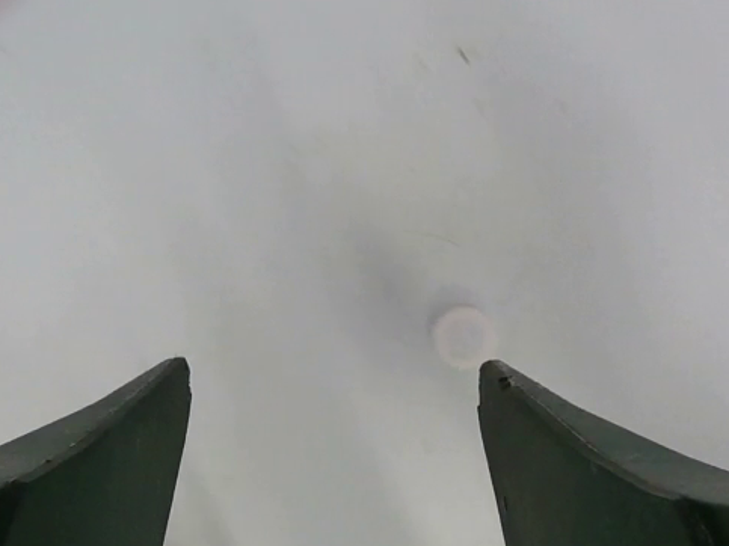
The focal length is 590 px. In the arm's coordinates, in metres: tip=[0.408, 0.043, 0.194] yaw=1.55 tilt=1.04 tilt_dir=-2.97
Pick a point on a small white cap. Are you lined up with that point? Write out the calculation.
Small white cap: pixel (462, 334)
Spot straight below the gripper: (440, 376)
Gap right in the image ≈ 0.012 m
Gap up in the image ≈ 0.022 m
Image right, in the arm's axes = (cos(yaw), sin(yaw)) = (cos(1.55), sin(1.55)) = (0.021, 1.000)
Image up, in the arm's axes = (-sin(yaw), cos(yaw)) = (-1.000, 0.021)
Move = gap right × image right + gap up × image up = 0.012 × (0.021, 1.000) + 0.022 × (-1.000, 0.021) = (-0.022, 0.012) m
New position = tip + move = (0.408, 0.043) + (-0.022, 0.012) = (0.386, 0.055) m
Distance to move = √((-0.022)² + 0.012²) = 0.025 m
Lined up (within 0.02 m)? 0.025 ≥ 0.02, so no
